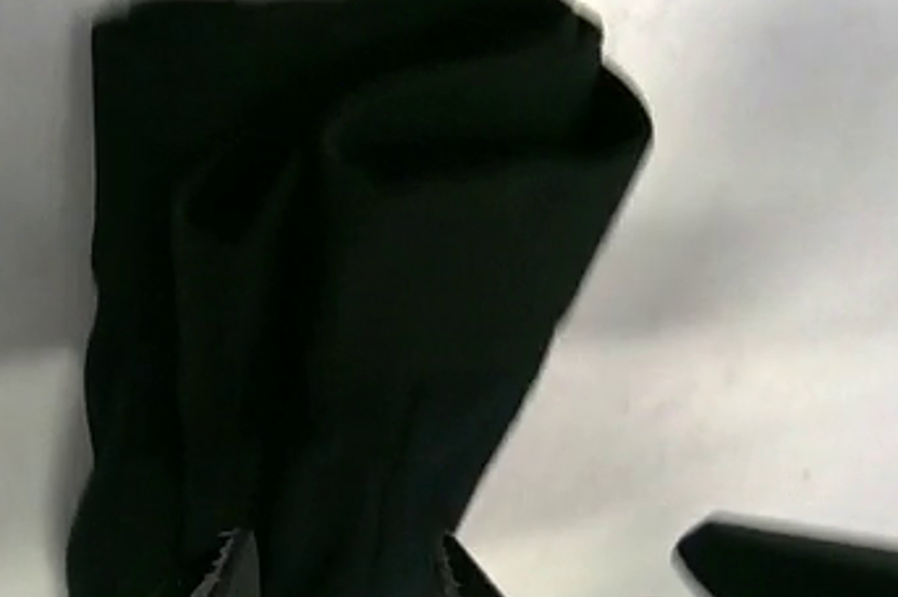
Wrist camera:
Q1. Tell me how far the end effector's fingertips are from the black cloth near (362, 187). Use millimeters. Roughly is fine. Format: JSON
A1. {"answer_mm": 52}

